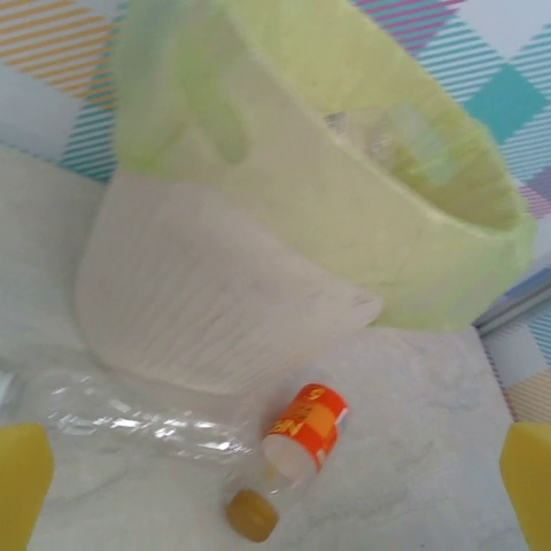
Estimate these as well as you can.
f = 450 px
Q1. How long is the bottle at 270,481?
A1. 15.3cm

Q2. Set the gripper width for the bottle at 270,481: how wide is it?
A2. 5.3cm

